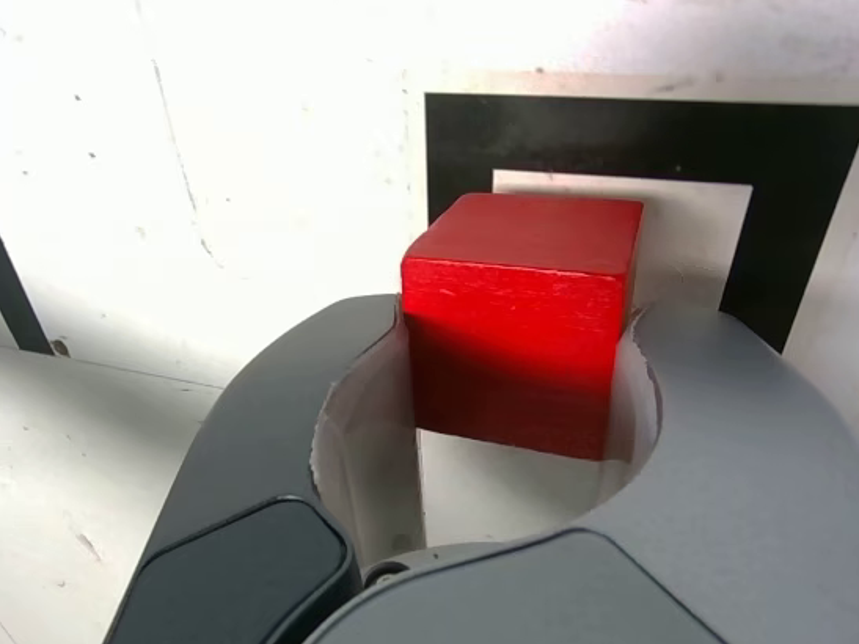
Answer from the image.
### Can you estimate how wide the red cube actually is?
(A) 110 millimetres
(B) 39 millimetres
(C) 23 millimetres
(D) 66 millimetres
(B)

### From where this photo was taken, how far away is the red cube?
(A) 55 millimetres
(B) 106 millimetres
(B)

